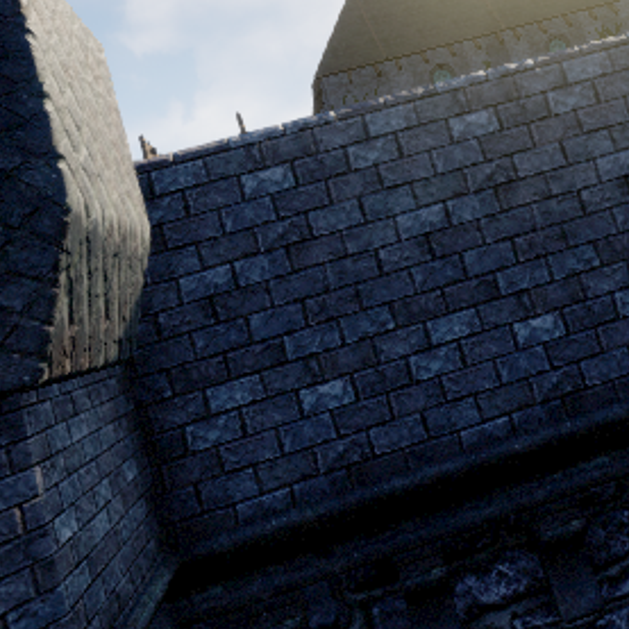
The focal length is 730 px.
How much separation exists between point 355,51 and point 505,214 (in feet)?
100

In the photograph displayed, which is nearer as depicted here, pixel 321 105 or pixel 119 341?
pixel 119 341

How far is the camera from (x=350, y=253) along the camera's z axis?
4.97 meters

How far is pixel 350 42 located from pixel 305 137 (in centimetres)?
3105

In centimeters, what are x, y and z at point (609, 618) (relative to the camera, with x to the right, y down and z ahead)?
(214, 212, 550)

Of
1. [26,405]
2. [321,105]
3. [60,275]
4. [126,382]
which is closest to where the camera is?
[60,275]

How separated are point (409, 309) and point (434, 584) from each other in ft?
5.96

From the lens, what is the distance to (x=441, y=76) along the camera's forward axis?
33.2 m

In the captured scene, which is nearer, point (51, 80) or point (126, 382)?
point (51, 80)

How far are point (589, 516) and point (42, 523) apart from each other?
12.7 ft

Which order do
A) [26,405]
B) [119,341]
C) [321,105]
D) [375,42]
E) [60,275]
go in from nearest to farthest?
[60,275] → [26,405] → [119,341] → [375,42] → [321,105]

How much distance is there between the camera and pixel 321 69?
32801 mm

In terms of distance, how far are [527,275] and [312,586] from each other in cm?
265

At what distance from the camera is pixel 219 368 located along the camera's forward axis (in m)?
4.99

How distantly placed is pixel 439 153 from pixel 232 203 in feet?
4.85

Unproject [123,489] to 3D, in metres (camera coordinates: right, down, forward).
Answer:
(-1.04, 0.92, 4.40)

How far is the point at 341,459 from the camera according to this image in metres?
4.99

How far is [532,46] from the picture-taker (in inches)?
1298

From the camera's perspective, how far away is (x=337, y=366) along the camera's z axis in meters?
4.98

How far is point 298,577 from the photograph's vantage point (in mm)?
5066

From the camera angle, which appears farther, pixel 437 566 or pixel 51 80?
pixel 437 566

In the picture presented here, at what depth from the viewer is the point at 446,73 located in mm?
33227

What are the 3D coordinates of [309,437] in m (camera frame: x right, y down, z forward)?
(-0.01, 0.76, 4.99)
